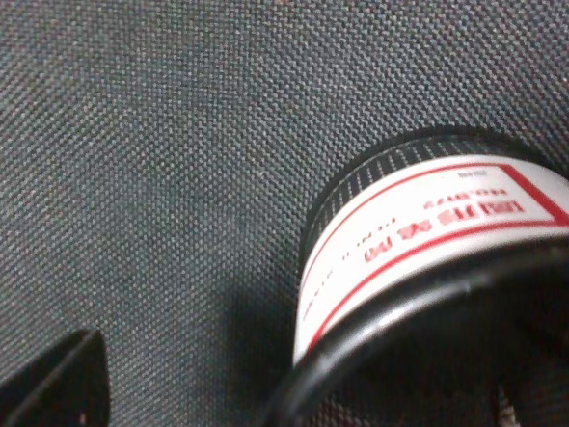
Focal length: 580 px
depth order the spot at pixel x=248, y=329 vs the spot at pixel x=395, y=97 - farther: the spot at pixel x=248, y=329
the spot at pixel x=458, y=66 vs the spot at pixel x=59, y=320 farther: the spot at pixel x=59, y=320
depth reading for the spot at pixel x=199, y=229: 17 centimetres
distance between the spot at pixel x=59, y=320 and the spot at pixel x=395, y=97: 12 centimetres
